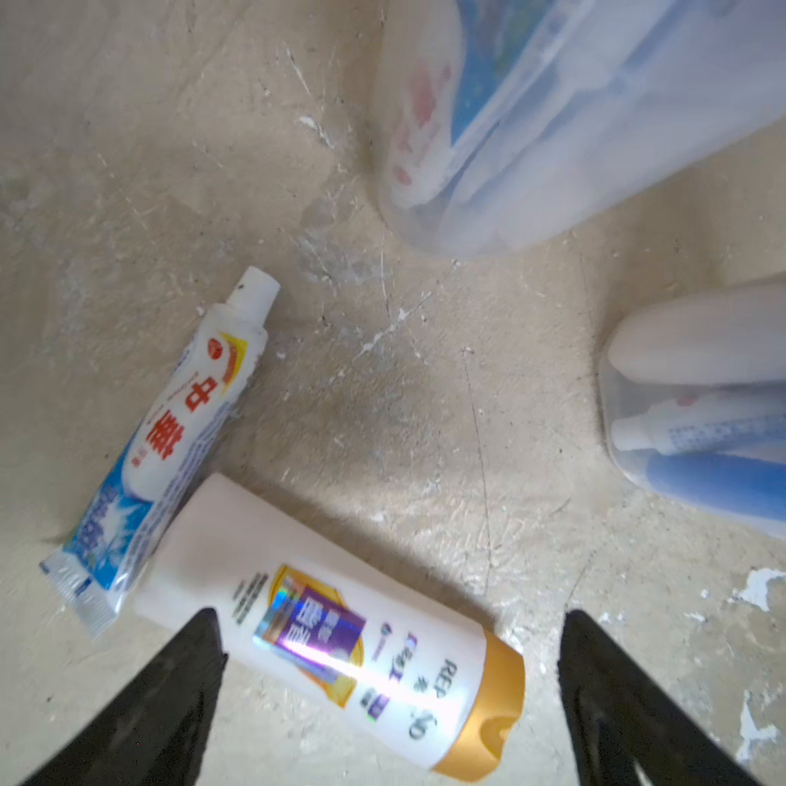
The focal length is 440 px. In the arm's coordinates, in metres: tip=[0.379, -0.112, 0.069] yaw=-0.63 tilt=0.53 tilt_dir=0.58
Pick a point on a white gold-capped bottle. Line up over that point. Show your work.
White gold-capped bottle: pixel (331, 627)
Where the gripper would land: (364, 567)
Gap right in the image ≈ -0.011 m
Gap up in the image ≈ -0.013 m
Image right, in the arm's axes = (cos(yaw), sin(yaw)) = (cos(-0.63), sin(-0.63)) = (0.808, -0.589)
Image up, in the arm's axes = (-sin(yaw), cos(yaw)) = (0.589, 0.808)
Move = gap right × image right + gap up × image up = -0.011 × (0.808, -0.589) + (-0.013) × (0.589, 0.808) = (-0.017, -0.004) m
Target = tip + move = (0.379, -0.112) + (-0.017, -0.004) = (0.362, -0.116) m
Length of the move = √((-0.017)² + (-0.004)²) = 0.017 m
Lined up before moving (within 0.02 m)? 0.017 < 0.02, so yes
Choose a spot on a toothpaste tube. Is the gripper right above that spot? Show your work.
Toothpaste tube: pixel (167, 450)
Where the gripper would land: (364, 567)
Gap right in the image ≈ -0.055 m
Gap up in the image ≈ 0.037 m
Image right, in the arm's axes = (cos(yaw), sin(yaw)) = (cos(-0.63), sin(-0.63)) = (0.808, -0.589)
Image up, in the arm's axes = (-sin(yaw), cos(yaw)) = (0.589, 0.808)
Move = gap right × image right + gap up × image up = -0.055 × (0.808, -0.589) + 0.037 × (0.589, 0.808) = (-0.023, 0.062) m
Target = tip + move = (0.379, -0.112) + (-0.023, 0.062) = (0.356, -0.050) m
Length of the move = √((-0.023)² + 0.062²) = 0.066 m
Lined up (within 0.02 m)? 0.066 ≥ 0.02, so no
